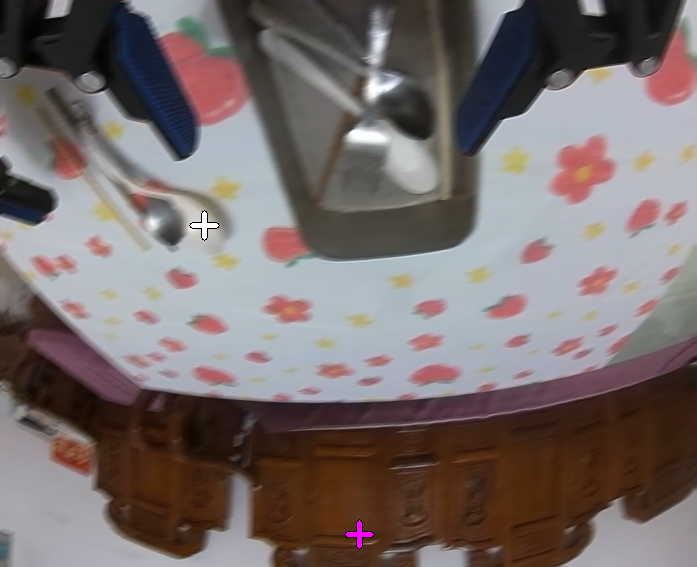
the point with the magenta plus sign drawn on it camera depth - 1.028 m
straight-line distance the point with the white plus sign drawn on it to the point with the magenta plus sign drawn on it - 1.225 m
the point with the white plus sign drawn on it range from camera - 0.280 m
